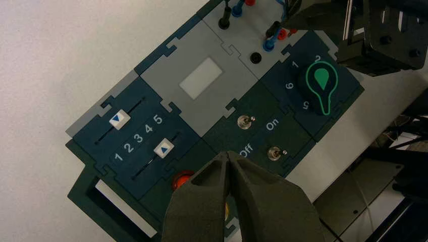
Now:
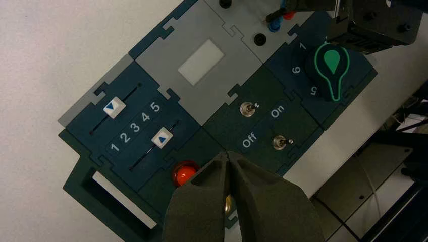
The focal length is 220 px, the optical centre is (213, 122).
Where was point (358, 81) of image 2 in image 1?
[347, 97]
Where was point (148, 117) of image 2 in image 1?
[150, 129]
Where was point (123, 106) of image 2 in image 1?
[128, 118]
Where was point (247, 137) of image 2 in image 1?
[244, 149]
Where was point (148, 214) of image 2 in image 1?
[148, 221]
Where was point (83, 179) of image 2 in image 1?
[87, 188]
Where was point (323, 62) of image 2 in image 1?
[313, 79]
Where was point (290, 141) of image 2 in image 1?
[284, 152]
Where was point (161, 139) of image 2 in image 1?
[163, 149]
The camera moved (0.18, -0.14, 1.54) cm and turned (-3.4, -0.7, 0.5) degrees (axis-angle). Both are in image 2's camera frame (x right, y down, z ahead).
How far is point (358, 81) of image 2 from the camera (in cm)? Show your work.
Same point in image 1: (347, 97)
Lens distortion: small
With the camera's turn undone = (347, 97) rotated by (3.4, 0.7, -0.5) degrees = (352, 82)
Parallax in x = 352 - 358 = -6 px, too small to triangulate
Estimated depth ≈ 26.2 cm
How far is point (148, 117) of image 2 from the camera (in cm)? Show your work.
Same point in image 1: (150, 129)
Lens distortion: small
With the camera's turn undone = (150, 129) rotated by (3.4, 0.7, -0.5) degrees = (153, 116)
Parallax in x = 153 - 148 = 5 px, too small to triangulate
Estimated depth ≈ 23.2 cm
